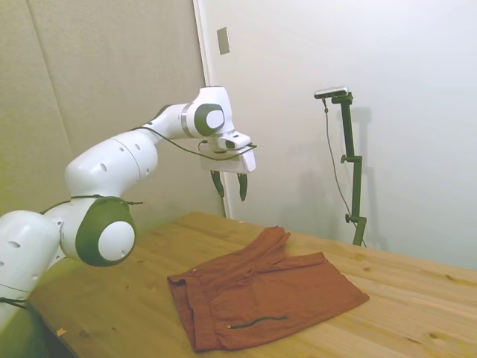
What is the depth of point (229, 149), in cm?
84.4
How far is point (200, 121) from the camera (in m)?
0.738
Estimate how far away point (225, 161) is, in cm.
88.6
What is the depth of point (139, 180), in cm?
60.7
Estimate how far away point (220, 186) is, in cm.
95.9
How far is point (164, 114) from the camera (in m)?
0.792
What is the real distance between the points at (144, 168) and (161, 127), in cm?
22.1
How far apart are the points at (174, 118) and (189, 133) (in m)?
0.057
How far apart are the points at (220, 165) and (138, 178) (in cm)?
34.1
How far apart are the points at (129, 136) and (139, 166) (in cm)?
6.4
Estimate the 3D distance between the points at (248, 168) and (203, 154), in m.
0.179
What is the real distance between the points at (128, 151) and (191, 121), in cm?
21.3
